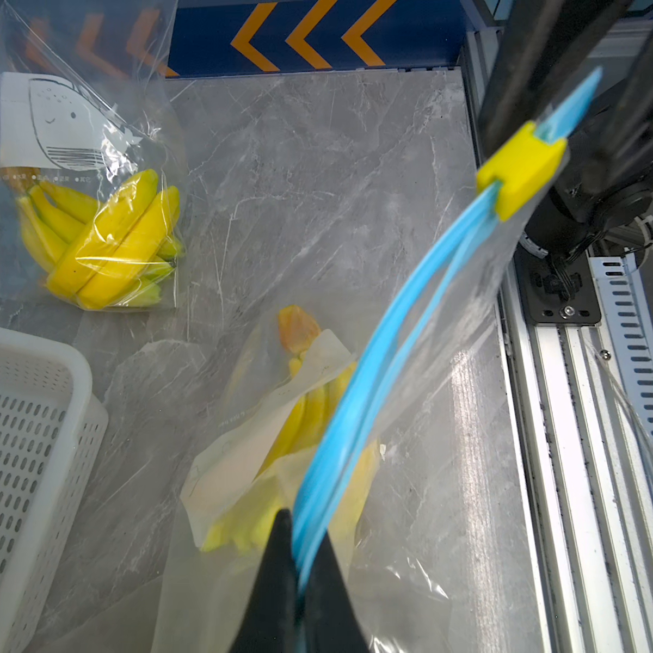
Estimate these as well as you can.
hmm, the banana at (128,262)... left of my hand or right? Answer: Left.
What forward distance along the approach axis separates the fingertips from the banana at (128,262)? Answer: 27.9 cm.
